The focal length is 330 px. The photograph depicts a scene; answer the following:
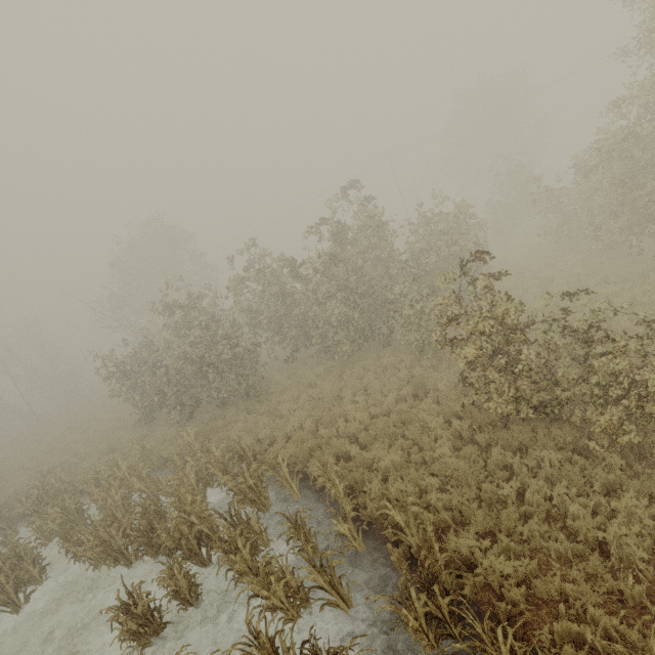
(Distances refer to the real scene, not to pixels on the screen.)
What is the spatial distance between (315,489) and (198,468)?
13.4 feet

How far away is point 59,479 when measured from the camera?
1404cm

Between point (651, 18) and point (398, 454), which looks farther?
point (651, 18)

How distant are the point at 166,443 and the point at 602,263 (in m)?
22.1

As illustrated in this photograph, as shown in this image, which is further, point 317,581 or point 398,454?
point 398,454

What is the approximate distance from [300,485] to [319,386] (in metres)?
5.61

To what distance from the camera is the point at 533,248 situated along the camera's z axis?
21.4 metres

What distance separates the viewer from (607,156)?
11797 mm

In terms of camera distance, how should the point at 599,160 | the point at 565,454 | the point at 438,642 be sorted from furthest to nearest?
1. the point at 599,160
2. the point at 565,454
3. the point at 438,642

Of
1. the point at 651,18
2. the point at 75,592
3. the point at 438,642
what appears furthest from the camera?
the point at 651,18

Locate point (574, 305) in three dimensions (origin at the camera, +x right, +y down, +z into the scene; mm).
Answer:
(9204, -819, 12195)

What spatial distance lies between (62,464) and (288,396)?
46.3 feet

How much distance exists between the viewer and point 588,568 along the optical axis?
16.7 ft

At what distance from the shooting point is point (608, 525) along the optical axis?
16.9 ft

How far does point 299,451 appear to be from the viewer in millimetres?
10266

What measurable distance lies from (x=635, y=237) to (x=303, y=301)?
44.1 feet

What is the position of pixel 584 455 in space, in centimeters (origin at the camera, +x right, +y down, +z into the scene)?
(548, 273, 697)

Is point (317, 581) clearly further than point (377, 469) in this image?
No

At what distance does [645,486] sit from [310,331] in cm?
1404

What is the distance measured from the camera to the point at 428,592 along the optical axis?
4.66 m

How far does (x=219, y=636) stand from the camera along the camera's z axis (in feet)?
22.6

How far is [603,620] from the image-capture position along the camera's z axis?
14.4ft
